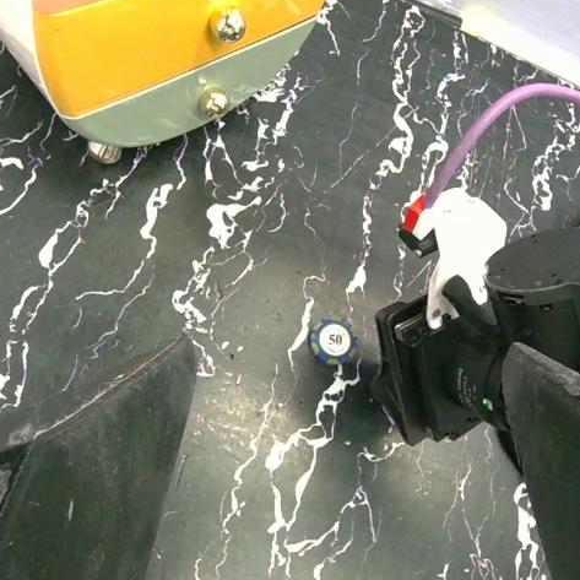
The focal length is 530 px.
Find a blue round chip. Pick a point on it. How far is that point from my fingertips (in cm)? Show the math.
Where the fingertips would meet: at (344, 354), depth ~ 14.9 cm
Blue round chip: at (331, 340), depth ~ 43.2 cm
Ahead = object depth - fingertip depth = 43.2 - 14.9 = 28.3 cm
Right of the fingertips ~ -1.5 cm
Down from the fingertips ~ 2.2 cm
Straight-line distance = sqrt(ahead**2 + right**2 + down**2) = sqrt(28.3**2 + (-1.5)**2 + 2.2**2) = 28.4 cm
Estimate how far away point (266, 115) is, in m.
0.489
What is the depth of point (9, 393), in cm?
35.0
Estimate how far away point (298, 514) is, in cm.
38.6
